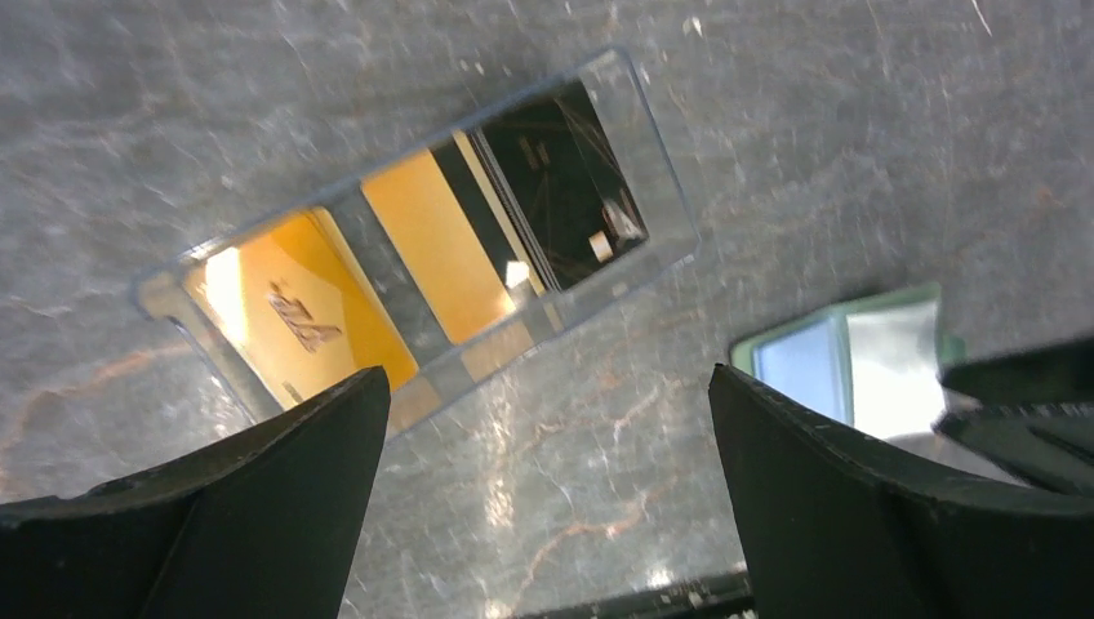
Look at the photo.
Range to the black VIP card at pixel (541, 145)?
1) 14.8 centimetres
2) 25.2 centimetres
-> 2) 25.2 centimetres
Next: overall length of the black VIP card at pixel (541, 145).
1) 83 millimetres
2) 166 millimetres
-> 1) 83 millimetres
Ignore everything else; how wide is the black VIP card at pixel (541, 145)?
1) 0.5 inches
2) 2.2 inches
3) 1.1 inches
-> 2) 2.2 inches
